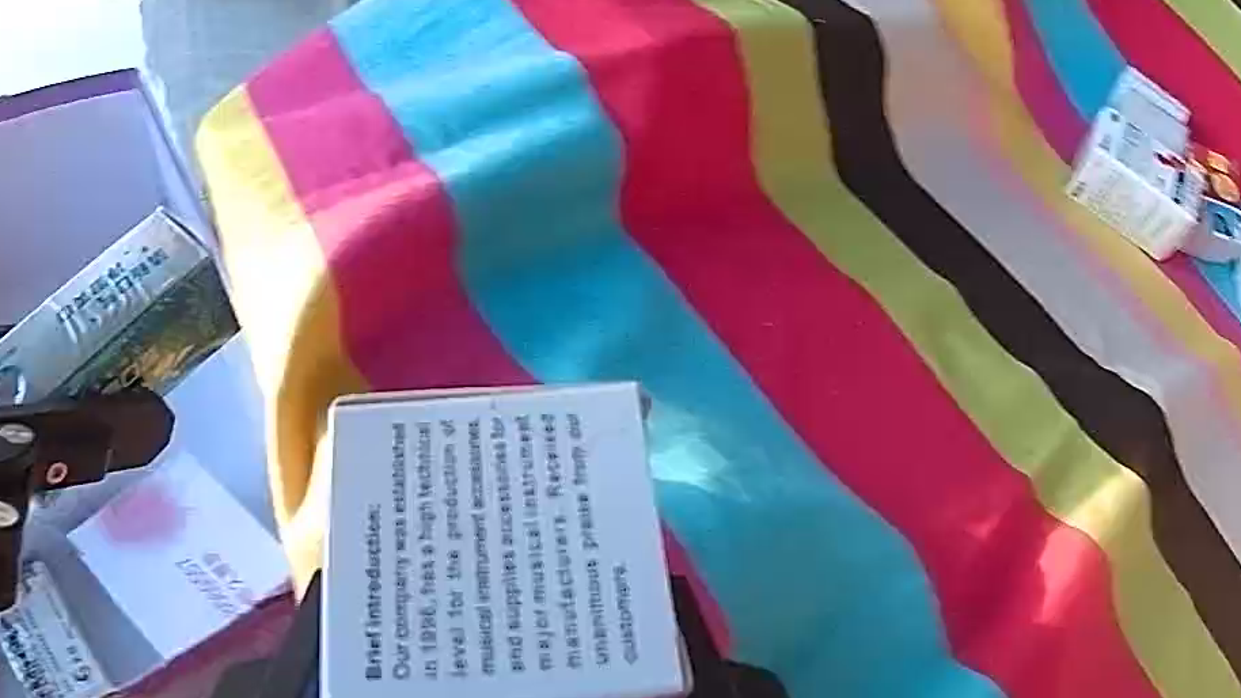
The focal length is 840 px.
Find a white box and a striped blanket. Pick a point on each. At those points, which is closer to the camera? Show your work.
White box: pixel (498, 562), depth ≈ 9.6 cm
Striped blanket: pixel (831, 372), depth ≈ 24.8 cm
Compare the depths: 9.6 < 24.8
Closer to the camera: white box
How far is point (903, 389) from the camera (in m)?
0.25
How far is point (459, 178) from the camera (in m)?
0.25
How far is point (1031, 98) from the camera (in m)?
0.37
